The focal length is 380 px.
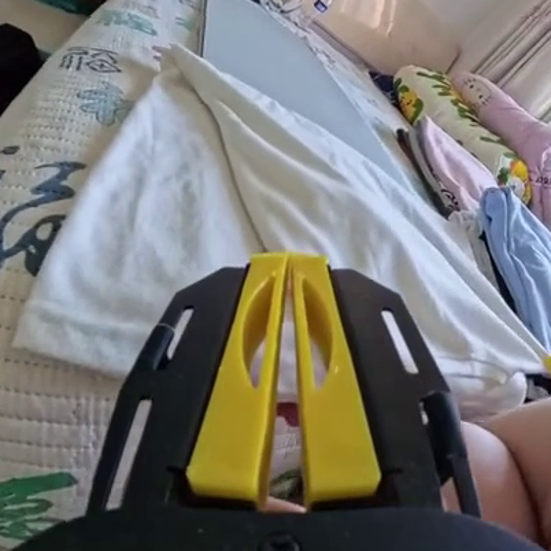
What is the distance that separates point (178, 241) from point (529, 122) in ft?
6.777

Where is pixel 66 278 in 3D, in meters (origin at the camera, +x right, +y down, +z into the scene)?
(-0.110, 0.003, 0.186)

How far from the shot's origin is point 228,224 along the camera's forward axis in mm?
293

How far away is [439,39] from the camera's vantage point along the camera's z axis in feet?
8.371

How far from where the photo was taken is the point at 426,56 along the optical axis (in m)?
2.633

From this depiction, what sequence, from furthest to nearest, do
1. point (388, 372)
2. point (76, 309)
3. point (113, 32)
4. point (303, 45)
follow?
point (303, 45)
point (113, 32)
point (76, 309)
point (388, 372)

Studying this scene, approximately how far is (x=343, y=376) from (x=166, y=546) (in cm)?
4.9

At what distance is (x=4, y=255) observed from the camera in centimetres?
18.1

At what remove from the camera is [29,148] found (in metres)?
0.238

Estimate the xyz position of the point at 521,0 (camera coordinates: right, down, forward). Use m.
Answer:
(1.878, -2.079, 2.089)

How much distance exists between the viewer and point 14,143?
238mm

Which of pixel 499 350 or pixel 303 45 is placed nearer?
pixel 499 350

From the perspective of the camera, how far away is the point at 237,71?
0.578m

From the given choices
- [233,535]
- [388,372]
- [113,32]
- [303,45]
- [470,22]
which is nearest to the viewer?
[233,535]

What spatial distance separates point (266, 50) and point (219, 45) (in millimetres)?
270

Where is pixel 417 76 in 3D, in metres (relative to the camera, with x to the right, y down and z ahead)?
(0.853, -1.196, 2.026)

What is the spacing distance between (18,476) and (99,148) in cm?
22.9

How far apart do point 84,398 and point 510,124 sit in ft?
7.141

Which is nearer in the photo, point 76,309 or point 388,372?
point 388,372

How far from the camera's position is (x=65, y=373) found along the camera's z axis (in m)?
0.170

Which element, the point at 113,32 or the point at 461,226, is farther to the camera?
the point at 461,226

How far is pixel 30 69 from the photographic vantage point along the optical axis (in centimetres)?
59.2

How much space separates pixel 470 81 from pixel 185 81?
87.64 inches
